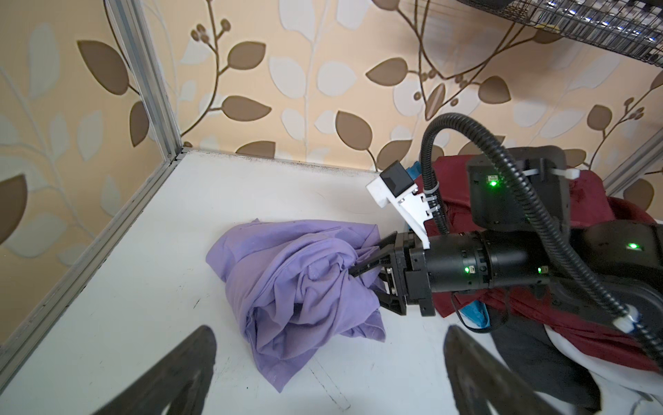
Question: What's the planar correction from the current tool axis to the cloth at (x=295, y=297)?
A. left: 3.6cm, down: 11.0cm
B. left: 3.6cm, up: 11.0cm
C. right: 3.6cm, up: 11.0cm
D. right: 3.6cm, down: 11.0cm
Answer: A. left: 3.6cm, down: 11.0cm

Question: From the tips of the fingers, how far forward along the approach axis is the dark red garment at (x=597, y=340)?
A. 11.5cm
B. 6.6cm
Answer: A. 11.5cm

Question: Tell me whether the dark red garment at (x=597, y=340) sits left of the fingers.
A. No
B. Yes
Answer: A. No

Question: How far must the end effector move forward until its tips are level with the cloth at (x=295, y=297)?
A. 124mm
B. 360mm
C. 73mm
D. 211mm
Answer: A. 124mm

